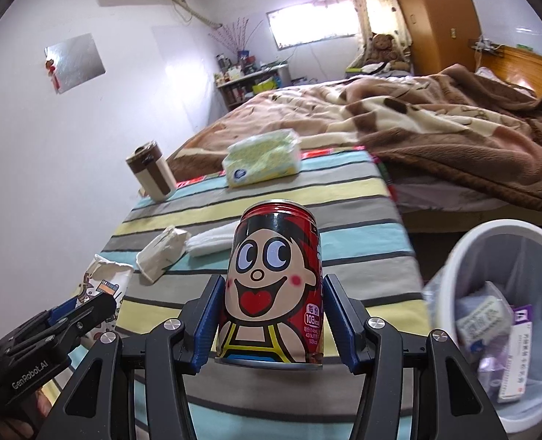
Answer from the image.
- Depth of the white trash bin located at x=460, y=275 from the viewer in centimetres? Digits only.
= 15.8
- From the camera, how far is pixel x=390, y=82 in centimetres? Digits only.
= 65.9
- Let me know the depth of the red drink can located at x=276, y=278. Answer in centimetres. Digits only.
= 9.2
